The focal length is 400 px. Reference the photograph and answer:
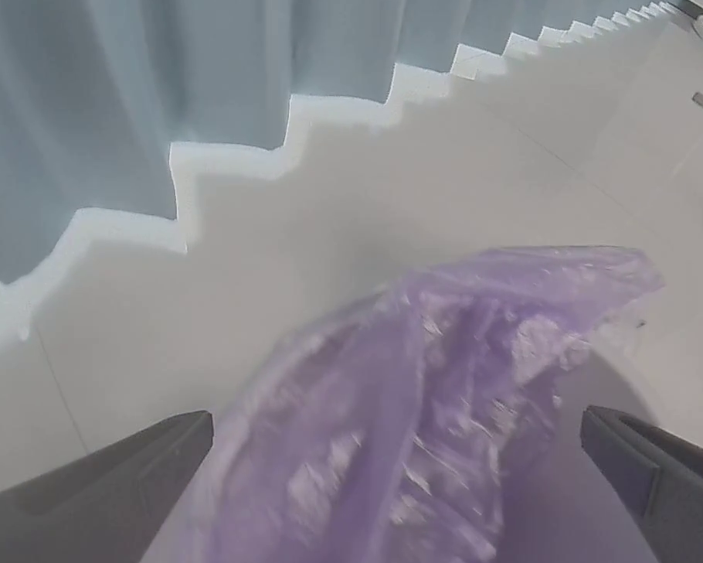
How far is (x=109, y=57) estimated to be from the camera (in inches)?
10.64

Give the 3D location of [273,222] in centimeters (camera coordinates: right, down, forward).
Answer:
(-9.8, -7.3, 49.7)

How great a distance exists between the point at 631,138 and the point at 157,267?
0.888 m

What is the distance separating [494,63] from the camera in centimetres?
75.0

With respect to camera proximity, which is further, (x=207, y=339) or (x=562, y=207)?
(x=562, y=207)

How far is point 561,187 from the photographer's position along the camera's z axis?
0.577m

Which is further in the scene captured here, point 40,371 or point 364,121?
point 364,121

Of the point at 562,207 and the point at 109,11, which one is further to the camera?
the point at 562,207

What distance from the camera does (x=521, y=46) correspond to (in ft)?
2.689

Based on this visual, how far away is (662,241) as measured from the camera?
54.2cm

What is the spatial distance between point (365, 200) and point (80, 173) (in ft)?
1.152

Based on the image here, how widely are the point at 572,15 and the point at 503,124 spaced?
0.588 metres

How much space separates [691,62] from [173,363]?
174.2cm

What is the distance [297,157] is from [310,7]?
0.208 m

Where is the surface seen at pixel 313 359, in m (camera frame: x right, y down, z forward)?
(-0.017, 0.034, 0.175)

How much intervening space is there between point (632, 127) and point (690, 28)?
140.7 cm

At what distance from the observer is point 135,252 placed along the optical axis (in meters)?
0.455

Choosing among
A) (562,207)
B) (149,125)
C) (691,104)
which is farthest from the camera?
(691,104)

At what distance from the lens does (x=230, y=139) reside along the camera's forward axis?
1.649 feet

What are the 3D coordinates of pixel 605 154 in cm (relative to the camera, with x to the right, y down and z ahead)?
(47.8, -22.9, 63.7)

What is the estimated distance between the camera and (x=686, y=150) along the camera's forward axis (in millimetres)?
687

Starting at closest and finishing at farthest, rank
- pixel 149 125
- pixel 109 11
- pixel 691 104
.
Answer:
pixel 109 11 → pixel 149 125 → pixel 691 104

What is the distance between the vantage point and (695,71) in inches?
37.80
